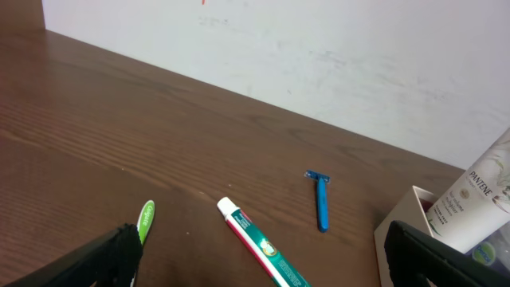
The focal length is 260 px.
Query: how far to the blue razor from the fingertips
Result: The gap from the gripper tips to the blue razor is around 12.9 inches.
Query: Say the move that gets the fingers lined up with the tube @ [280, 270].
Result: Lining up the fingers on the tube @ [280, 270] means moving them 0.9 inches to the right and 5.9 inches down.
Query: Depth reading at the tube @ [280, 270]?
Result: In this image, the depth of the tube @ [280, 270] is roughly 9.9 inches.
